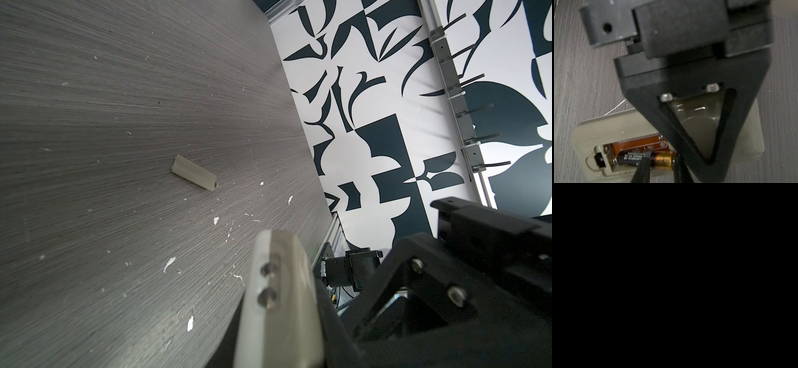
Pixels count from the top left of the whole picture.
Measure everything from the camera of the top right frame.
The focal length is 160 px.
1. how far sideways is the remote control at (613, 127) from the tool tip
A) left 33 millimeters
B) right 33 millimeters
A
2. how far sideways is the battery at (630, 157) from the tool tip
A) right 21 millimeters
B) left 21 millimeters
B
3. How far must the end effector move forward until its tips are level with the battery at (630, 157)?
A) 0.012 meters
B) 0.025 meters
A
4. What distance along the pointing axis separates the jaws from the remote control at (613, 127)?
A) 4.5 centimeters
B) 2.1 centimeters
B
